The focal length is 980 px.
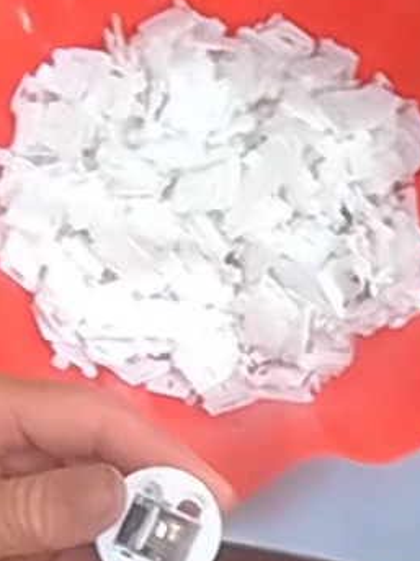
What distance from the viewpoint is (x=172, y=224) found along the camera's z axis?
396 millimetres

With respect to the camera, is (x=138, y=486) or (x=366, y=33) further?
(x=366, y=33)

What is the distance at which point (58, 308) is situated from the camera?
1.218ft

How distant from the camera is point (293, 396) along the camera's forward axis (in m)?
0.379

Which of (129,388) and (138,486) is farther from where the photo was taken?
(129,388)

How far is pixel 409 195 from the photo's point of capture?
0.409 m

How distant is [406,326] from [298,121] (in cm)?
9.2

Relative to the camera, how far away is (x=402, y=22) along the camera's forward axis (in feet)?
1.309

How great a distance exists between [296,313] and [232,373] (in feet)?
0.113

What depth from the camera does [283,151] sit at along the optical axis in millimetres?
401

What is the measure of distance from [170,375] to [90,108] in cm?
11.0

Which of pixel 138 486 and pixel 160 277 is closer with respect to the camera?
pixel 138 486

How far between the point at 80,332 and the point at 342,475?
0.120 metres

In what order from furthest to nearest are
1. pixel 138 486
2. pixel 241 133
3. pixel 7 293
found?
pixel 241 133 > pixel 7 293 > pixel 138 486

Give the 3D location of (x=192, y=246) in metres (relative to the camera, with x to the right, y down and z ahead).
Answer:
(-0.007, -0.013, 0.398)

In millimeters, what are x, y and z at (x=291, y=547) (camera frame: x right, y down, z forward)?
(33, 106, 384)

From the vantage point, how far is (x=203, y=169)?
15.85 inches

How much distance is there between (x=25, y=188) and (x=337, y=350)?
5.42 inches

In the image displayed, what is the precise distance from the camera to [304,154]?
400mm

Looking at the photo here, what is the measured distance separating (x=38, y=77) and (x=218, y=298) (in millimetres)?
113

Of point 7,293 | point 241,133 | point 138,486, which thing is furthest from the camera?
point 241,133

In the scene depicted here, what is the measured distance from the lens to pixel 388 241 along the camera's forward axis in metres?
0.394

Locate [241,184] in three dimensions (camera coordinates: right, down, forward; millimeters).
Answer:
(12, -38, 401)
